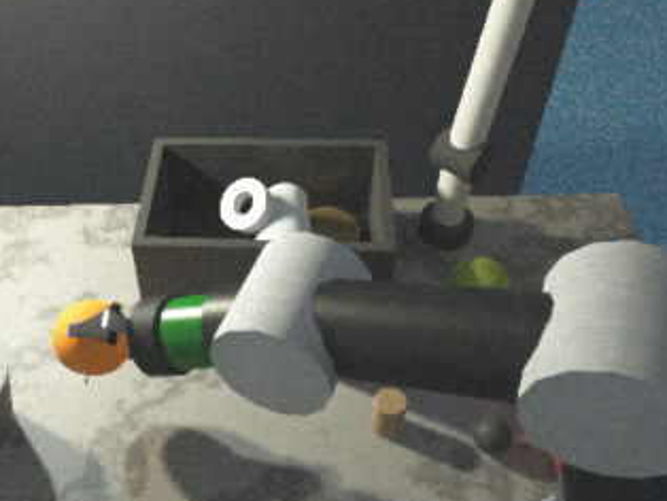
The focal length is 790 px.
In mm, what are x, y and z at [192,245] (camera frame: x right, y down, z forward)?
(-160, -6, 891)

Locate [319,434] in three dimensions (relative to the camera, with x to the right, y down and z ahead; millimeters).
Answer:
(-15, 201, 867)

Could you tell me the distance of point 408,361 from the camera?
597mm

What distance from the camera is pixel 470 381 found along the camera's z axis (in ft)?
1.905

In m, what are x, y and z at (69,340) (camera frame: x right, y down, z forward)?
(-0.261, 0.089, 0.755)

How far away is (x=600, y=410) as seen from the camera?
20.54 inches

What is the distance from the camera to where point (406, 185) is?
158.4 cm

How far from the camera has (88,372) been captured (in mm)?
774

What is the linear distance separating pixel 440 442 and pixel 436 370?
309mm

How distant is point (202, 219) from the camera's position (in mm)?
1091

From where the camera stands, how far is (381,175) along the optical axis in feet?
3.256

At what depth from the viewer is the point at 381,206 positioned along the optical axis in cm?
95.2

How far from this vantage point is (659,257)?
1.849 ft
